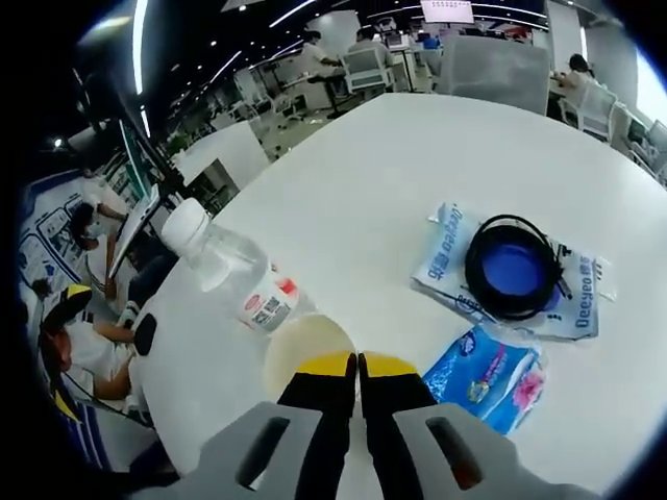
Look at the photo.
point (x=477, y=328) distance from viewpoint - 16.8 cm.
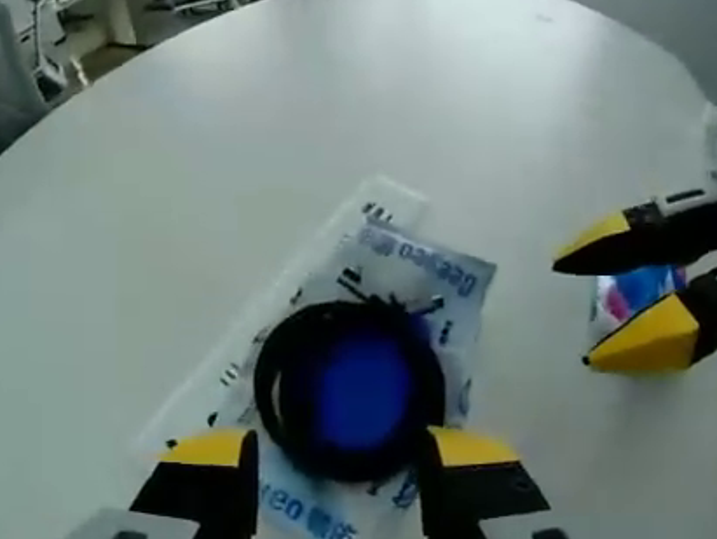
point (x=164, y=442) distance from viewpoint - 20.4 cm.
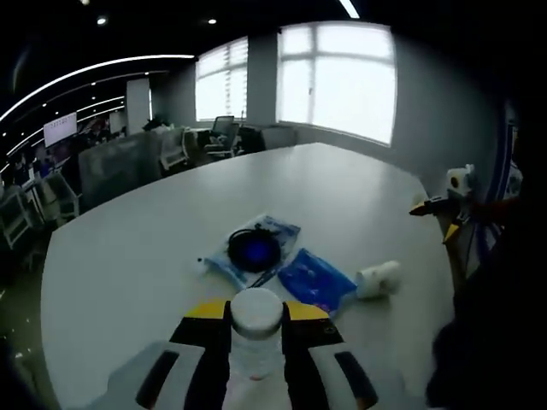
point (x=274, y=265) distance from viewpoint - 35.1 cm.
